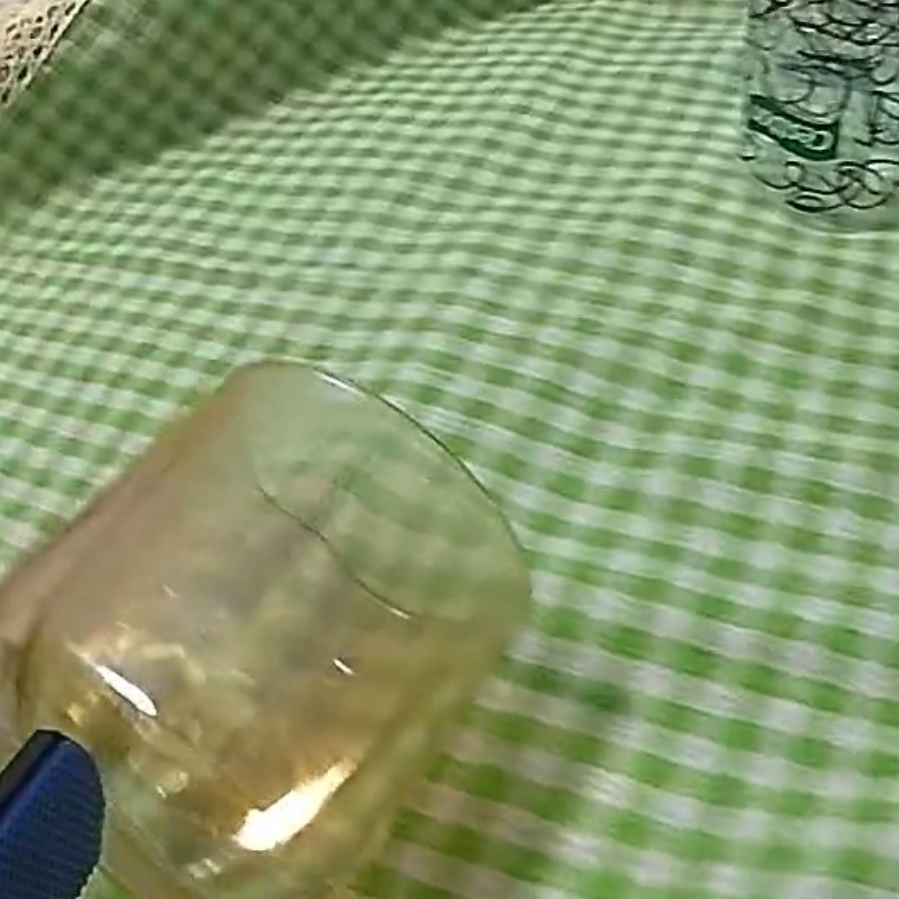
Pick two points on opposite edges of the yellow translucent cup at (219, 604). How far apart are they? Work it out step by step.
Real size ≈ 7.2 cm
Edges: (103, 493), (415, 793)
Apparent size = √((415 − 103)² + (793 − 493)²) = 433 px
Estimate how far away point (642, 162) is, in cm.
35.7
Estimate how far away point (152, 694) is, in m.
0.139
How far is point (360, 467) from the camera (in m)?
0.165
